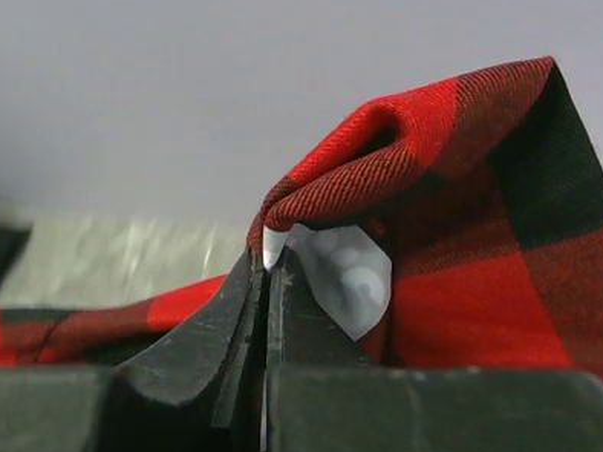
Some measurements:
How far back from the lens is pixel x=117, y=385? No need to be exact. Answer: Approx. 36mm
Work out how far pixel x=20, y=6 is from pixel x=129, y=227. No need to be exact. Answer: Approx. 337mm
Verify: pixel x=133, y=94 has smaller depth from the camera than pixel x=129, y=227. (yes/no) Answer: Yes
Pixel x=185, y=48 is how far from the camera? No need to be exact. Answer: Approx. 607mm
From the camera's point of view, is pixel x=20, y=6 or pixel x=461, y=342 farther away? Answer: Pixel x=20, y=6
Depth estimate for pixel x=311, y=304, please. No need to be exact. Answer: Approx. 104mm
